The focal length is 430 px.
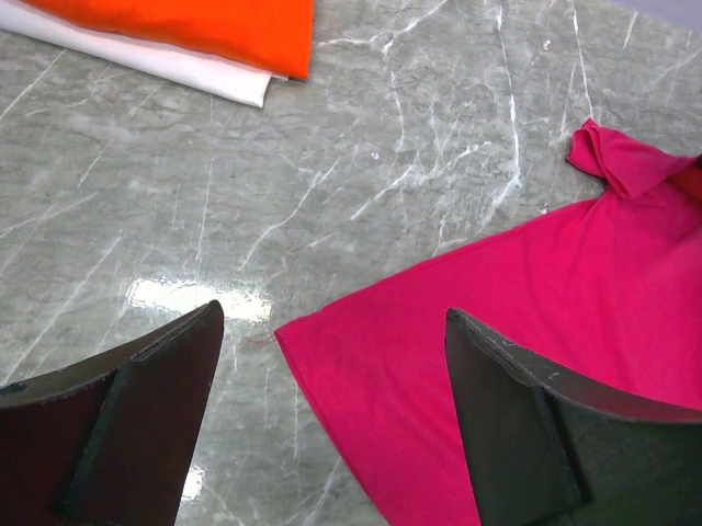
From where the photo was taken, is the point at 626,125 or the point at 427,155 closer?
the point at 427,155

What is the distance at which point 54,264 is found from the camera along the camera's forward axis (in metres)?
0.314

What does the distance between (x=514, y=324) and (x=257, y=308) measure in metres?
0.226

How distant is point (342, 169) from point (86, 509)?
1.100 ft

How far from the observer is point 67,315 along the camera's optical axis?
0.309m

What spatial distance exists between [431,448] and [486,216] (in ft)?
0.700

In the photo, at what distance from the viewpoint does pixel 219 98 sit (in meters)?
0.370

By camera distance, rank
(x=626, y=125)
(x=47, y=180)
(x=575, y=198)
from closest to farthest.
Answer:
(x=47, y=180) < (x=575, y=198) < (x=626, y=125)

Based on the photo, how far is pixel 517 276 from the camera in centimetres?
39.4

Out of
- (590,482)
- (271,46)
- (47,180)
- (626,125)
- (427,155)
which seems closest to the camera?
(590,482)

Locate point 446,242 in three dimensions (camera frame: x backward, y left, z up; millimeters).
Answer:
(-391, -89, 21)

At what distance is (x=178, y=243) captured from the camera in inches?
13.26

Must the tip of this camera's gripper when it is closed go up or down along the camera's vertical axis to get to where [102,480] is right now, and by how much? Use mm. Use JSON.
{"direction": "down", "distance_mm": 22}

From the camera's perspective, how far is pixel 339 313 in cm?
35.1

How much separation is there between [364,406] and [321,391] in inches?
1.42

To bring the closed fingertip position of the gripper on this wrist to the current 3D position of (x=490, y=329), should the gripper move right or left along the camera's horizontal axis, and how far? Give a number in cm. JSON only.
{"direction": "right", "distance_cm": 4.6}

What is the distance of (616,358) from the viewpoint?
1.308 ft

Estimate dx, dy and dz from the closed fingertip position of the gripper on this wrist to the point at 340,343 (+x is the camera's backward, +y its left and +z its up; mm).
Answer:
(-196, 1, -45)

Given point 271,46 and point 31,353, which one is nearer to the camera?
point 31,353

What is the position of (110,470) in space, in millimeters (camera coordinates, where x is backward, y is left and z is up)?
(-81, 46, -39)

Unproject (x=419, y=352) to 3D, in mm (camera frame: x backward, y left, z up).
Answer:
(-358, -58, -72)

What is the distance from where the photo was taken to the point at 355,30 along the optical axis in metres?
0.419

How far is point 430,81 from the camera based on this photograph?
425 mm

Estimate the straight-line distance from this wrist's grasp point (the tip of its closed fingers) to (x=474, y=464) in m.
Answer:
0.064

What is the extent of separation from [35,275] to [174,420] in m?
0.273

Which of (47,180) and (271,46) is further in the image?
(271,46)

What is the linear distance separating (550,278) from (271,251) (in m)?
0.258
